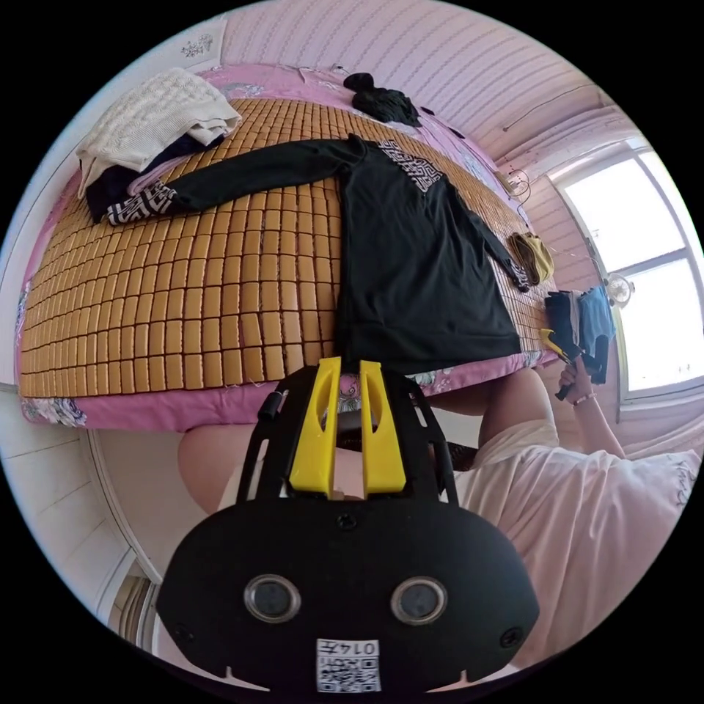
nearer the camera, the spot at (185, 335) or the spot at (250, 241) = the spot at (185, 335)
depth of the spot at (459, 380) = 37.3 centimetres
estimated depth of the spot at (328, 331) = 25.7 centimetres
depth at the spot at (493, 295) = 43.1 centimetres
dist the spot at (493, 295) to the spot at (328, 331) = 43.3 centimetres
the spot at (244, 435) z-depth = 21.2 centimetres
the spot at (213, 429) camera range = 20.2 centimetres
